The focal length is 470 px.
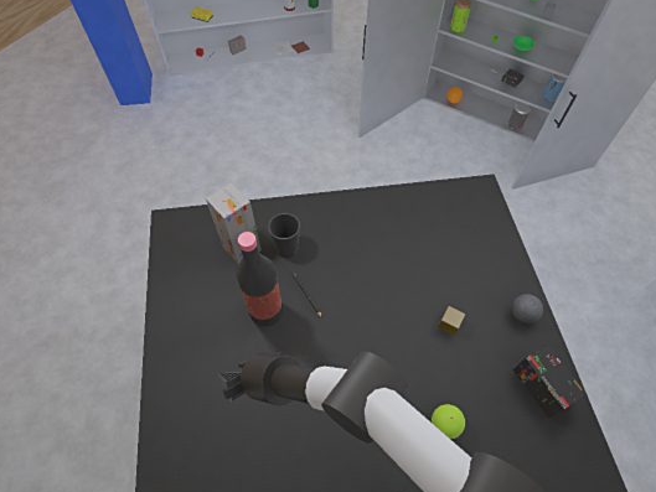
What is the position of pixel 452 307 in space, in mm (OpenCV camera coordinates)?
(279, 139, 1041)

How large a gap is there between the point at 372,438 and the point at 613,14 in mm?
1577

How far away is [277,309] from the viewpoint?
3.355 ft

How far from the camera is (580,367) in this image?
1.677 metres

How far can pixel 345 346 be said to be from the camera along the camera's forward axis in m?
1.037

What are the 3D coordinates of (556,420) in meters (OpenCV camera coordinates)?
(0.475, 0.364, 0.946)

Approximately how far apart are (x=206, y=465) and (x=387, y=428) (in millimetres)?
615

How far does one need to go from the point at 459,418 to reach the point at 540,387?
0.186 m

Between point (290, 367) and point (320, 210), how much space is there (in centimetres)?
70.3

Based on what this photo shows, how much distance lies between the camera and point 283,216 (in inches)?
43.77

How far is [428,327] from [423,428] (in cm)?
65.9

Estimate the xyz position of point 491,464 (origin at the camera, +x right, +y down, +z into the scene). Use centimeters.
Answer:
(12.9, 17.2, 35.9)

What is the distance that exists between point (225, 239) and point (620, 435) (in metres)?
1.479

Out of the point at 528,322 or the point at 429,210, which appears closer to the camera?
the point at 528,322

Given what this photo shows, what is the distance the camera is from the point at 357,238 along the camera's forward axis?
119.1cm

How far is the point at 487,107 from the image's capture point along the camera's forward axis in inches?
94.72

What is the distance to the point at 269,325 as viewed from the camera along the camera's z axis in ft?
3.478

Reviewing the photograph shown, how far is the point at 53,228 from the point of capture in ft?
6.600

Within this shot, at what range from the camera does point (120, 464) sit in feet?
4.980
